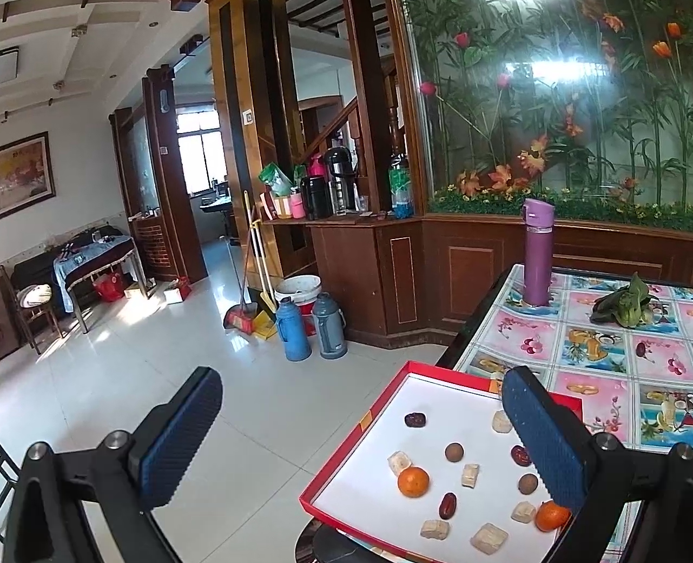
What is the distance between the camera and the red-rimmed tray at [451, 406]?
(A) 2.5 feet (B) 1.3 feet
=> B
Estimate the camera's range to the surface at [535, 390].
(A) 0.3 feet (B) 0.2 feet
=> A
From this vantage point, how far off is the purple bottle at [538, 254]?
(A) 1.9 feet (B) 3.2 feet
=> A
Is the surface at [384, 303] more remote from the camera than the surface at [599, 357]?
(A) No (B) Yes
=> B
Need depth of the surface at [299, 183] from the camera.
(A) 5.7 feet (B) 4.1 feet
=> A
Please compare the surface at [85, 211] and the surface at [305, 386] and say which is nearer to the camera.
(A) the surface at [85, 211] (B) the surface at [305, 386]
=> B
How far off is the surface at [367, 269] from whoever took this picture?
(A) 5.6 feet (B) 9.6 feet
=> A
